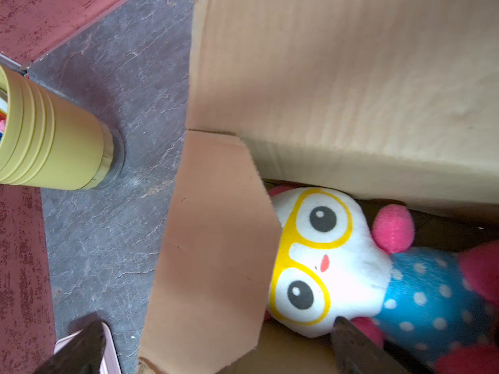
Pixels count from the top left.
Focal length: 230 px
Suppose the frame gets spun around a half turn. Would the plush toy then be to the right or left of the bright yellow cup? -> Left
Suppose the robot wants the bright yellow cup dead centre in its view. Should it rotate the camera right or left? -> Left
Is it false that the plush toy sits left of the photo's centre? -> Yes
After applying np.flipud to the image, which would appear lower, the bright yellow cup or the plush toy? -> The bright yellow cup
